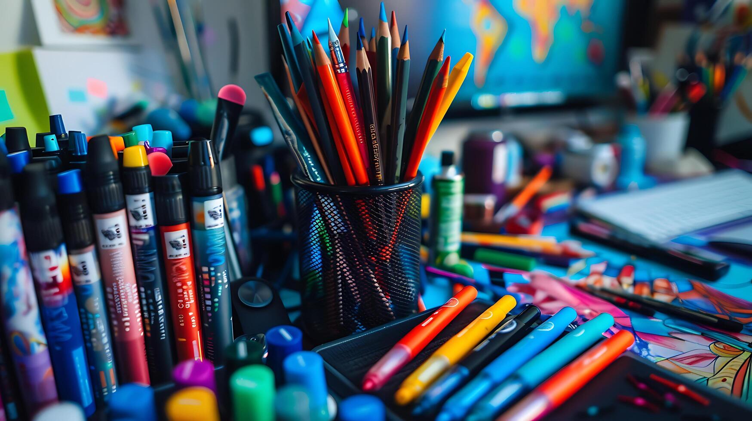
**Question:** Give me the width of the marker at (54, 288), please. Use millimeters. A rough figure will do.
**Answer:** 18mm.

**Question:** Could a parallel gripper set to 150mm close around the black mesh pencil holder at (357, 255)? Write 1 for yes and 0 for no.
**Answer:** 1

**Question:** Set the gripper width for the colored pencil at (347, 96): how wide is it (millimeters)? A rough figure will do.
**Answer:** 7mm.

